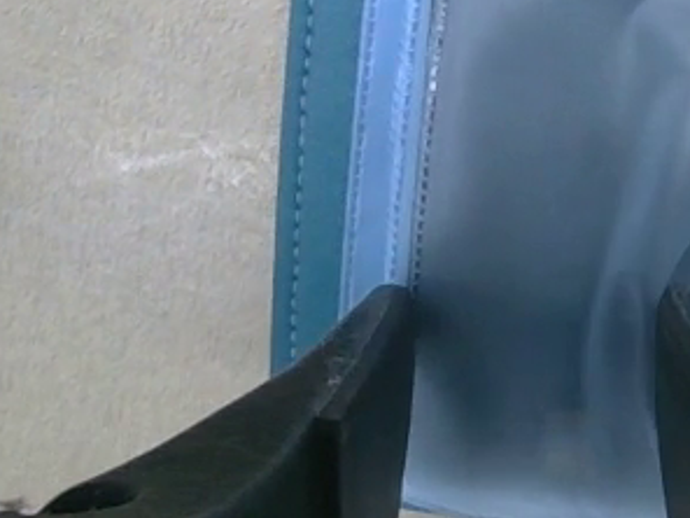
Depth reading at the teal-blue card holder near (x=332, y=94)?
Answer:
About 15.4 cm
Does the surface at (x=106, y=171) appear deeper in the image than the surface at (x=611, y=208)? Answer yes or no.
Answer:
Yes
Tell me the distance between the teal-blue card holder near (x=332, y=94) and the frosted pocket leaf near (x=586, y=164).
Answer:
About 4.0 cm
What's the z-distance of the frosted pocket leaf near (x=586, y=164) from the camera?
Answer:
About 14.4 cm
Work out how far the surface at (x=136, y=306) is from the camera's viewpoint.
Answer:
About 17.6 cm
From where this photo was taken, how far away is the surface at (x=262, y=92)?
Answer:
About 15.8 cm
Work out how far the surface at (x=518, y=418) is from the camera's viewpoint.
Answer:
About 16.2 cm
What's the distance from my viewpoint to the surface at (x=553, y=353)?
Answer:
About 15.6 cm
